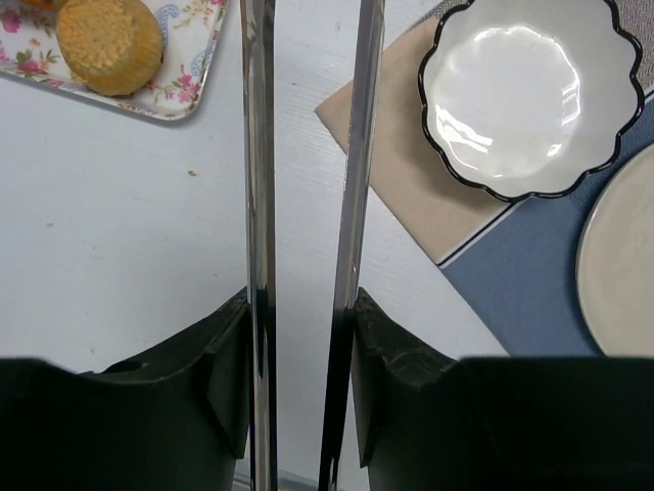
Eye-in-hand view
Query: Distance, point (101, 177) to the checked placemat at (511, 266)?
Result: About 31.9 centimeters
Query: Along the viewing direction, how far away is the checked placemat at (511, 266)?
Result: About 30.2 centimeters
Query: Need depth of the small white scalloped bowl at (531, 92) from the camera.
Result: About 28.3 centimeters
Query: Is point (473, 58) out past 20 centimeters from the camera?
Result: Yes
